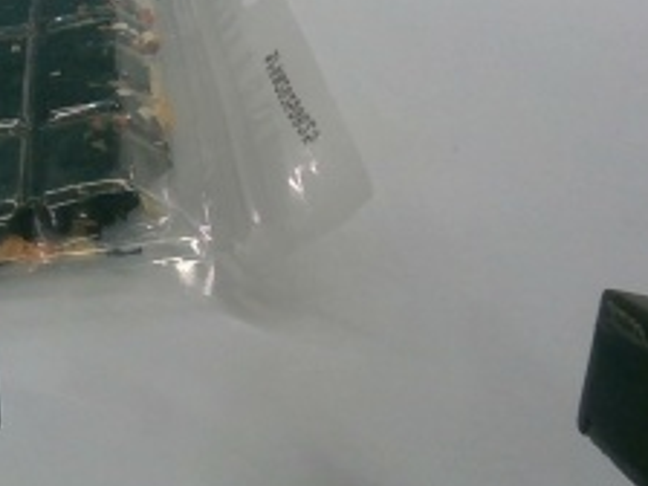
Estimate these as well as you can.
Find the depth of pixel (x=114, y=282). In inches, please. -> It's roughly 6.8 inches from the lens.
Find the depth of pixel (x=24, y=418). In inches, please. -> It's roughly 5.8 inches from the lens.
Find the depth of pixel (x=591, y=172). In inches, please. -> It's roughly 8.2 inches from the lens.
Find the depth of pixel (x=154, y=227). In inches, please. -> It's roughly 6.9 inches from the lens.
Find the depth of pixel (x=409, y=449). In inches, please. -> It's roughly 5.9 inches from the lens.
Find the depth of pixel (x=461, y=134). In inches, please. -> It's roughly 8.6 inches from the lens.
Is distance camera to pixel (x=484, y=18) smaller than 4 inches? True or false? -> false
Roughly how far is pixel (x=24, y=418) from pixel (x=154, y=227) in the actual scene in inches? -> I'd say 2.5 inches.
